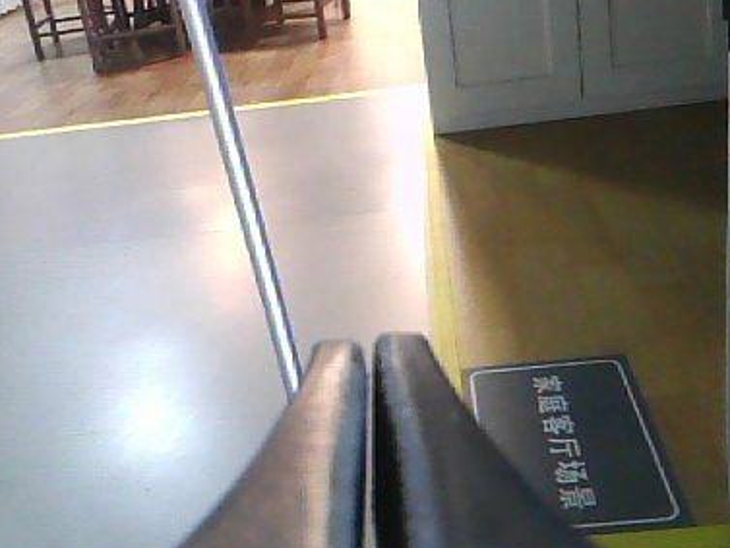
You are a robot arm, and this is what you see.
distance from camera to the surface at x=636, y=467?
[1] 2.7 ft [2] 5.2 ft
2
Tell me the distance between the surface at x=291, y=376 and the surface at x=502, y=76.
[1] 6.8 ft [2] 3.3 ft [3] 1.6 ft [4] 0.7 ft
1
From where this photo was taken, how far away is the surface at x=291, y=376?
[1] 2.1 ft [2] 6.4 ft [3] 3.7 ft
3
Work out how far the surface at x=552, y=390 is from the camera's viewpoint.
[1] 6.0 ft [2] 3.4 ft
1
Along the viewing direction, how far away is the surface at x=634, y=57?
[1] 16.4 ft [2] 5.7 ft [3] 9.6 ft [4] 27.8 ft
3
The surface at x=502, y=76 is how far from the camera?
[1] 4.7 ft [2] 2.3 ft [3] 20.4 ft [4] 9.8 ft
4
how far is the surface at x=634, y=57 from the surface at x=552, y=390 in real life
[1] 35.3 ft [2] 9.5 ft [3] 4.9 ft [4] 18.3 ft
3
